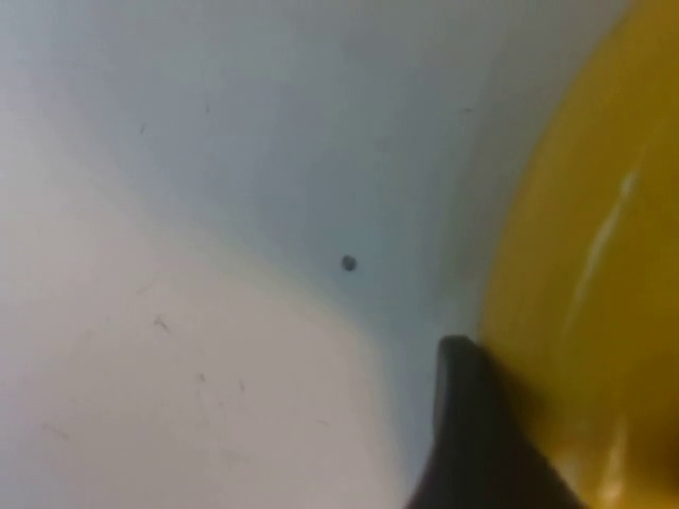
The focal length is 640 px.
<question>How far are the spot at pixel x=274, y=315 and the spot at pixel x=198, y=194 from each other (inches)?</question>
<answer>1.2</answer>
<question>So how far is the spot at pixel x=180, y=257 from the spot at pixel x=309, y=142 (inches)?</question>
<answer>1.5</answer>
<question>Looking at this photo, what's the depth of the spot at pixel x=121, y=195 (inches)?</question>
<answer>5.3</answer>
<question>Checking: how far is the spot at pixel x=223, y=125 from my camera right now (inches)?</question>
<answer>5.1</answer>
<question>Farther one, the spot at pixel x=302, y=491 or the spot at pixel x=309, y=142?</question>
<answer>spot at pixel x=302, y=491</answer>
